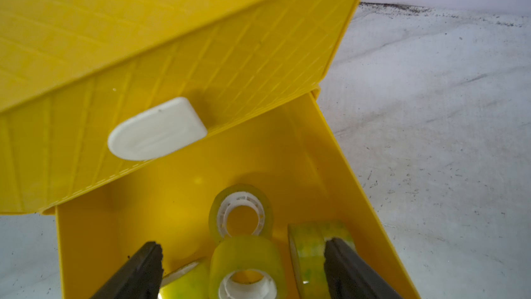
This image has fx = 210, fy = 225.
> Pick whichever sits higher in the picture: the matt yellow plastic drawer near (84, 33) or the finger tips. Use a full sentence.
The matt yellow plastic drawer near (84, 33) is higher in the picture.
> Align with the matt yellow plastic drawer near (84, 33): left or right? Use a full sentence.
With the gripper as reference, the matt yellow plastic drawer near (84, 33) sits to the left.
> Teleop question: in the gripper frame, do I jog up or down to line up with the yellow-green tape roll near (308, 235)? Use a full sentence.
In the gripper frame, the vertical direction toward the yellow-green tape roll near (308, 235) is down.
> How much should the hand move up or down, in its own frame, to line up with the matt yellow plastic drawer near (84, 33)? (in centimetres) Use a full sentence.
The up/down offset of the matt yellow plastic drawer near (84, 33) from the tool axis, in the gripper frame, is 8.3 centimetres up.
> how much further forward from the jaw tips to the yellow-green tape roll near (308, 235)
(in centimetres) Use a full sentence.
The remaining forward travel before the fingers are even with the yellow-green tape roll near (308, 235) is 3.5 centimetres.
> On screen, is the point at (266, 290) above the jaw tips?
No.
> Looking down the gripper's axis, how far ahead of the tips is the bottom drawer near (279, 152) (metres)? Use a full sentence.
The axial distance from the jaws to the bottom drawer near (279, 152) is 0.102 metres.
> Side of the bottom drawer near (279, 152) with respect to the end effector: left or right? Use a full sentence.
With respect to the fingers, the bottom drawer near (279, 152) is located on the right.
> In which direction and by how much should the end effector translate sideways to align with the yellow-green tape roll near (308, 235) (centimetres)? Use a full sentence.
I need to move sideways to line up with the yellow-green tape roll near (308, 235), and the move is 4.4 centimetres to the right.
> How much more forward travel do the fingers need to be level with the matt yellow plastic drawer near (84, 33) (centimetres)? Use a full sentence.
The fingertips would draw level with the matt yellow plastic drawer near (84, 33) after a forward move of 1.3 centimetres.
